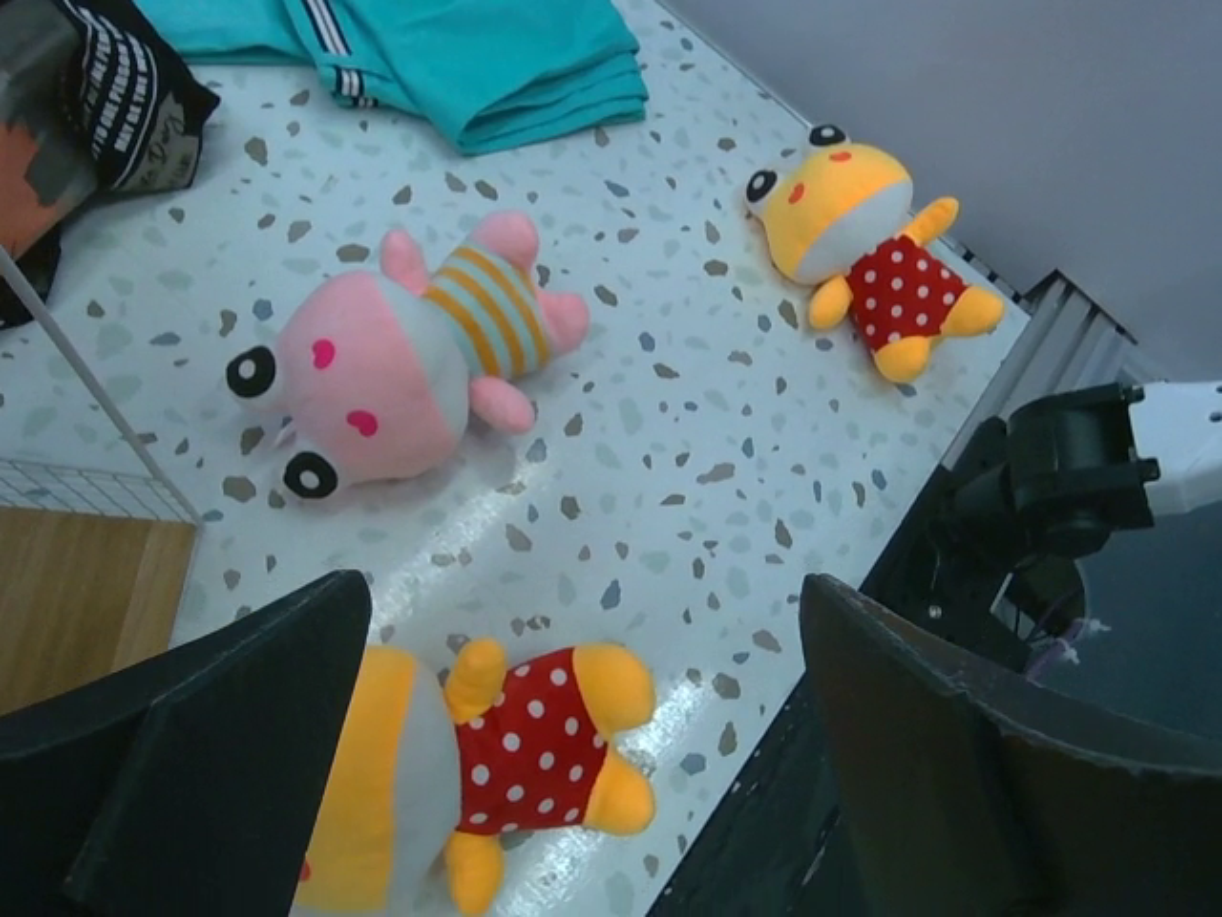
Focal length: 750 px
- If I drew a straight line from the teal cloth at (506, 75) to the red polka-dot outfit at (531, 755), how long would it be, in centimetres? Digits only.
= 47
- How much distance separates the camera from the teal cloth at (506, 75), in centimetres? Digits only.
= 55
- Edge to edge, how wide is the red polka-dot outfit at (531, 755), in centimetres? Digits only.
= 7
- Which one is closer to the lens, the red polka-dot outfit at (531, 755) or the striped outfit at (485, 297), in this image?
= red polka-dot outfit
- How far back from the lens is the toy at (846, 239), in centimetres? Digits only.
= 55
